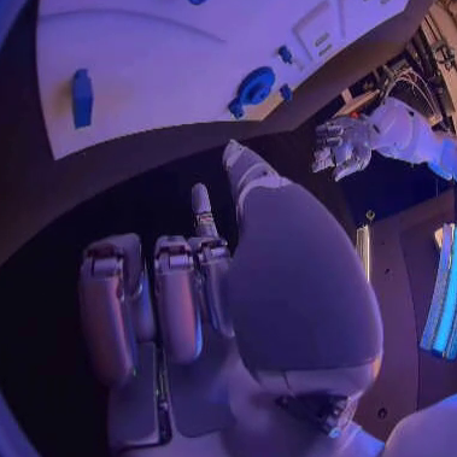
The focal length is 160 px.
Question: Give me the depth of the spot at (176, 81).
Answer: 5.2 inches

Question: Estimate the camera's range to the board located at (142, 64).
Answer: 3.7 inches

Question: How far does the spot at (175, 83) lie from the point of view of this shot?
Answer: 5.3 inches

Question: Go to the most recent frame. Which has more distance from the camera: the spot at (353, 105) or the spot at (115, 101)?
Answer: The spot at (353, 105)

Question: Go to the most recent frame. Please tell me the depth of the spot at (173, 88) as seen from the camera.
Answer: 5.5 inches

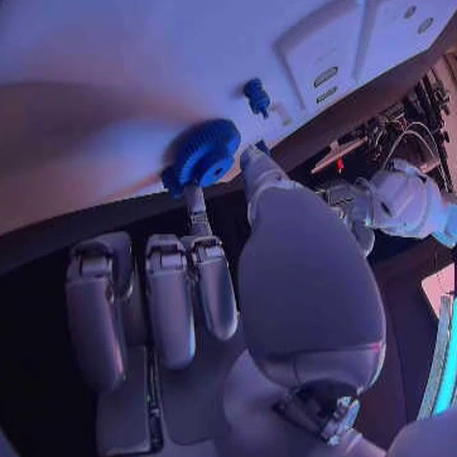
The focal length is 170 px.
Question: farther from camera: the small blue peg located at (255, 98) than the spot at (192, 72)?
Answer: Yes

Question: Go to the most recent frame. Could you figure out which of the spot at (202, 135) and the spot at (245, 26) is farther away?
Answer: The spot at (202, 135)

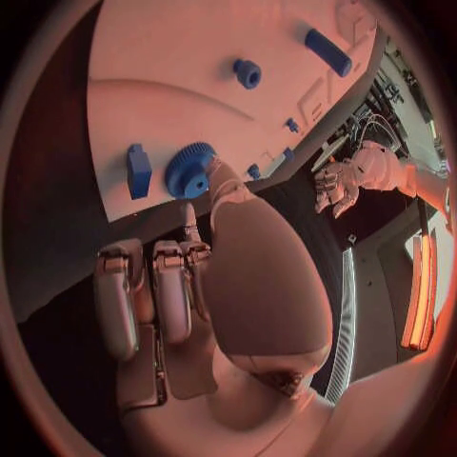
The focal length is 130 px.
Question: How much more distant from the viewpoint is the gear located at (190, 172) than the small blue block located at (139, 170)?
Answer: 1.9 inches

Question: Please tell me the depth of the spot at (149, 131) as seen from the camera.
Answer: 3.0 inches

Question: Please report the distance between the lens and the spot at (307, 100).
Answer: 5.0 inches

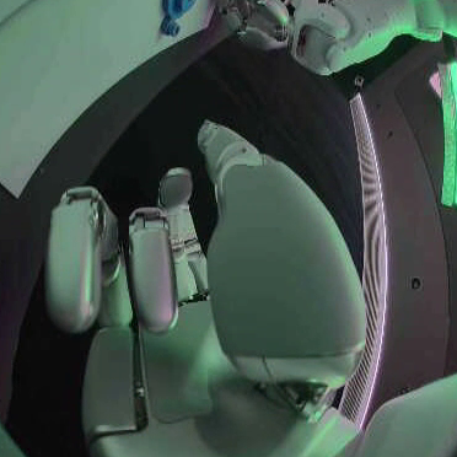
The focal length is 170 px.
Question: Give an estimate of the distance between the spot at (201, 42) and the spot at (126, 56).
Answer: 10.2 inches

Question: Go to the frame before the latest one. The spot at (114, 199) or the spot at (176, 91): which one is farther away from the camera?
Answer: The spot at (114, 199)

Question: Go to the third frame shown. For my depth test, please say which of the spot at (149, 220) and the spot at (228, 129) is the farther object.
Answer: The spot at (149, 220)

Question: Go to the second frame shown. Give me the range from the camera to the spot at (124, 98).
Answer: 2.5 inches

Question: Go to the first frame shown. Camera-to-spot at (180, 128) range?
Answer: 8.9 inches

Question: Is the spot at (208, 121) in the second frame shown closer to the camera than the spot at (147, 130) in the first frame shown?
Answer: Yes

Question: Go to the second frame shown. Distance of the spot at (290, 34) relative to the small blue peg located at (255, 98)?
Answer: 1.6 inches

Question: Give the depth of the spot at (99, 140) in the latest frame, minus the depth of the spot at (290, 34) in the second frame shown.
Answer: 4.8 inches

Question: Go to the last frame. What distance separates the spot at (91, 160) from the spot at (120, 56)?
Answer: 5.3 inches

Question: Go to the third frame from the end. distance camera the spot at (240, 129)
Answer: 5.9 inches

